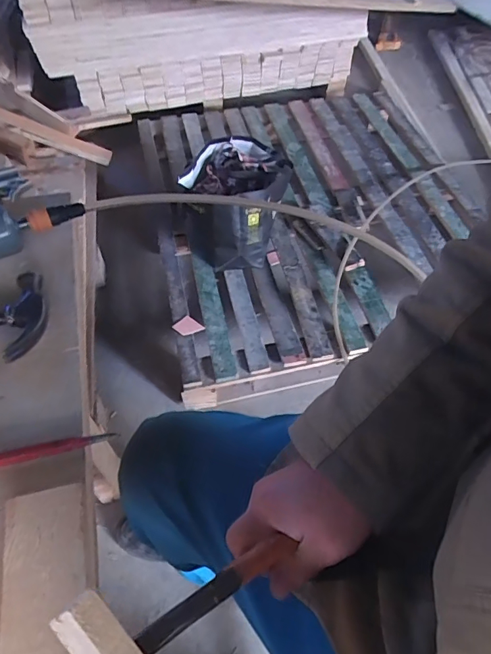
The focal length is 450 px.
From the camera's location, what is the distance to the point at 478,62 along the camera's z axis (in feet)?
6.524

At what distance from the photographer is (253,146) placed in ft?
3.866

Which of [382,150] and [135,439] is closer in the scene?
[135,439]

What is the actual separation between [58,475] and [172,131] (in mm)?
1366

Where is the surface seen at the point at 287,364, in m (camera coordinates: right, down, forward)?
(0.096, 0.086, 1.040)

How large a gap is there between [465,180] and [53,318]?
1350mm

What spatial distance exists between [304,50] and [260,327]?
1034 mm

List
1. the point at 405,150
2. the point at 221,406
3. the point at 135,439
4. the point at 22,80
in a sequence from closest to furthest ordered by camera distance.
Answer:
the point at 135,439 < the point at 221,406 < the point at 405,150 < the point at 22,80

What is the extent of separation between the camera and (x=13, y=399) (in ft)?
1.376

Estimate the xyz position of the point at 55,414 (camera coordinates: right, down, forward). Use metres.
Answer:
(-0.174, 0.080, 0.412)

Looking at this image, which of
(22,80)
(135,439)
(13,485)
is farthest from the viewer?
(22,80)

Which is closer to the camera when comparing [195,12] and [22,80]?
[195,12]

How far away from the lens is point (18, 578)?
1.063 feet

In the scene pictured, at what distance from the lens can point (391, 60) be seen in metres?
1.827

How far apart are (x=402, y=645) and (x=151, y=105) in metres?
1.662

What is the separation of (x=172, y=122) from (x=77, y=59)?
0.332m

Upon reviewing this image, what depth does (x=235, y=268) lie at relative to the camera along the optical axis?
118.0 centimetres

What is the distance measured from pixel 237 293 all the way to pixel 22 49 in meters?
1.325

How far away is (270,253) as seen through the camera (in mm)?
1335

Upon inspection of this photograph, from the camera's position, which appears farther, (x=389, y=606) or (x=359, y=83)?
(x=359, y=83)

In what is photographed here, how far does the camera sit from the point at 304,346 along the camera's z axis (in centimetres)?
105.8

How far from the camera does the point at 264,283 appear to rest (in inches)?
46.85

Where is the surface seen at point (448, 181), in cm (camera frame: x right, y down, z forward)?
(62.8, -44.9, 139.4)
